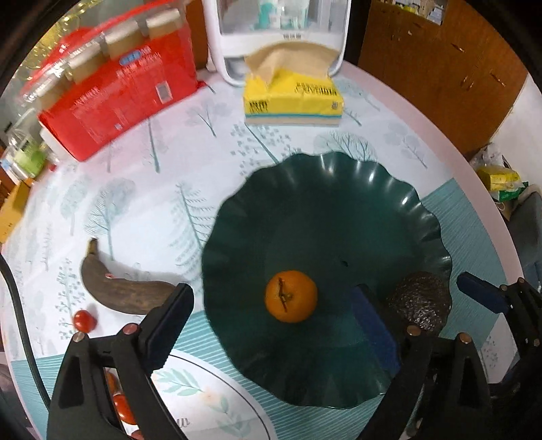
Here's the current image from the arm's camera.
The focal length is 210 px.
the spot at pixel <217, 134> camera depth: 256 mm.
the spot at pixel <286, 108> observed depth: 235 mm.
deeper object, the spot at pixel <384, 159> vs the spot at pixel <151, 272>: The spot at pixel <384, 159>.
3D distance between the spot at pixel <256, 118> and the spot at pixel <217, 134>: 57 mm.
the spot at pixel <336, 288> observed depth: 165 mm.
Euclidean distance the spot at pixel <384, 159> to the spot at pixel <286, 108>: 146 mm.
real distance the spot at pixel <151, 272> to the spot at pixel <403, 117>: 454 mm.
